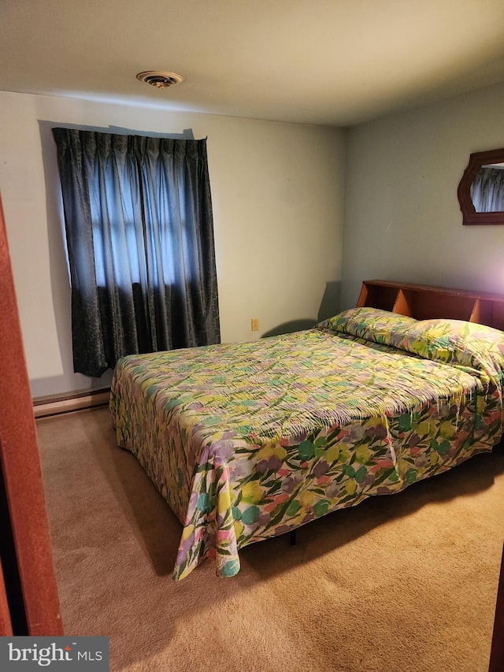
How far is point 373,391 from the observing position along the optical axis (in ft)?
7.00

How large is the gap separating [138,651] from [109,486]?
3.34 ft

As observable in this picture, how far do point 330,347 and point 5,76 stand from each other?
8.34 ft

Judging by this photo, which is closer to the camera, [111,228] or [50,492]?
[50,492]

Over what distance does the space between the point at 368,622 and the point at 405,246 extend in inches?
111

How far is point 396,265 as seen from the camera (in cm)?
367

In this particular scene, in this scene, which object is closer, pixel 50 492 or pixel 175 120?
pixel 50 492

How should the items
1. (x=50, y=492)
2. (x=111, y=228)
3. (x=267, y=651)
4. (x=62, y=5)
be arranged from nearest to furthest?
(x=267, y=651) → (x=62, y=5) → (x=50, y=492) → (x=111, y=228)

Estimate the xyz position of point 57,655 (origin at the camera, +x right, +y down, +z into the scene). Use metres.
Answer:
(-0.22, 0.35, 0.48)

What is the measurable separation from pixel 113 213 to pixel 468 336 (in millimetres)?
2528

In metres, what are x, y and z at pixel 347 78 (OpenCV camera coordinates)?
(0.58, -1.56, 2.63)

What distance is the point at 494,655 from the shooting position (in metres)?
0.74

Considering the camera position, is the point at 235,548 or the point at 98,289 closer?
the point at 235,548

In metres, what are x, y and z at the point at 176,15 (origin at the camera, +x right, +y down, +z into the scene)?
(-0.32, -1.33, 1.80)

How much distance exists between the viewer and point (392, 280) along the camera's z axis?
12.2ft

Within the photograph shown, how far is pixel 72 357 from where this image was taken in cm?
327

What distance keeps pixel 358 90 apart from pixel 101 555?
3.07m

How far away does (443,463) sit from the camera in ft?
7.42

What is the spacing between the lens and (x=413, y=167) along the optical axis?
340 cm

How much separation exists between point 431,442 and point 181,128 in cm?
283

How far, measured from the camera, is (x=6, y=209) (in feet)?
9.78

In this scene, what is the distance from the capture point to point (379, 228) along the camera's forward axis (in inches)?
150

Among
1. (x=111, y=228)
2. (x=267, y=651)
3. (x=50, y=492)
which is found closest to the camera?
(x=267, y=651)
